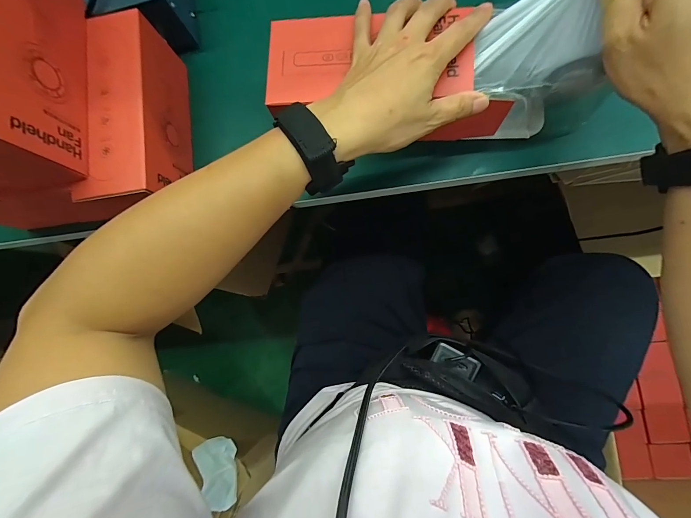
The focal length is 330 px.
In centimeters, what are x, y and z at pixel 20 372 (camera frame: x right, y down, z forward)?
(-18.6, 6.5, 18.7)

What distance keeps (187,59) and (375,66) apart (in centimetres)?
27.9

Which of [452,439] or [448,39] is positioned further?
[448,39]

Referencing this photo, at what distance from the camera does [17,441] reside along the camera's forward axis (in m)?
0.147

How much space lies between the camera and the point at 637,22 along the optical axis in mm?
203

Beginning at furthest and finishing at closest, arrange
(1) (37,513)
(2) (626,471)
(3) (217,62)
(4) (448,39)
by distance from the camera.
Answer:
1. (2) (626,471)
2. (3) (217,62)
3. (4) (448,39)
4. (1) (37,513)

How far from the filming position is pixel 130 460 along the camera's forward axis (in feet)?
0.511

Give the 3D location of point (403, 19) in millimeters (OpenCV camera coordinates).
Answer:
(46, -191, 265)

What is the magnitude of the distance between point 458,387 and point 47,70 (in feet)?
1.593

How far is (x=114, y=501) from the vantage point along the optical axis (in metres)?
0.139

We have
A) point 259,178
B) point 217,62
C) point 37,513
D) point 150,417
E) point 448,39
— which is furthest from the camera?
point 217,62

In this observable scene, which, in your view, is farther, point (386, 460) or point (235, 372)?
point (235, 372)

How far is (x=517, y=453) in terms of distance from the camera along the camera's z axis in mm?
205

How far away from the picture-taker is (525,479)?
0.190m

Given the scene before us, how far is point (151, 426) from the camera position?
17.7 cm

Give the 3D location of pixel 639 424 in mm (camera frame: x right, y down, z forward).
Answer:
(500, 281, 559)

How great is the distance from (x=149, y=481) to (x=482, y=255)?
1.072 m

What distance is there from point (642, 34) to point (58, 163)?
0.432 metres

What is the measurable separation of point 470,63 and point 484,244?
0.866 metres

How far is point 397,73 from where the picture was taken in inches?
9.48

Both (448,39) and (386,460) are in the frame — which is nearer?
(386,460)

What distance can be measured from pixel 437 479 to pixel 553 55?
311 mm

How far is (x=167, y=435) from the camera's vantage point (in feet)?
0.593
